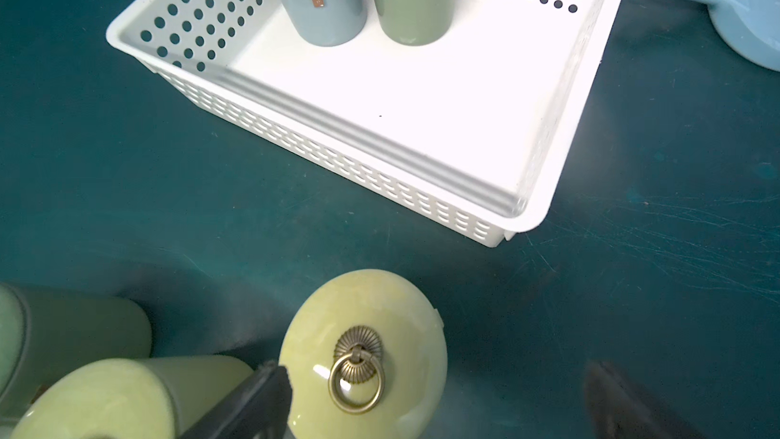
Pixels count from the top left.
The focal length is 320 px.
Q1. From the end effector's own viewpoint, up or down to point at the white basket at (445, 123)?
A. down B. up
A1. B

Q2. In this picture, the white basket is left of the gripper or right?
A. right B. left
A2. A

Q3. how far in front of the tool tip is the white basket, along the approach
A. 116 millimeters B. 55 millimeters C. 244 millimeters D. 513 millimeters
A3. C

